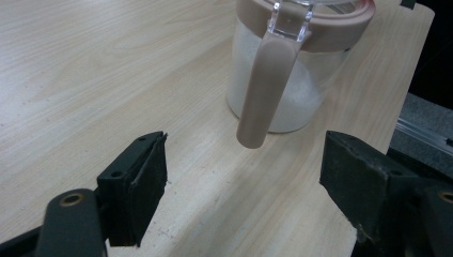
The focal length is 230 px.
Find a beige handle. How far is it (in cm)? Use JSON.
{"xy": [279, 48], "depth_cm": 10.5}
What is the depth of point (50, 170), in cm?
14.6
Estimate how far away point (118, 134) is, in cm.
16.9
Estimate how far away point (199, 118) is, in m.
0.187
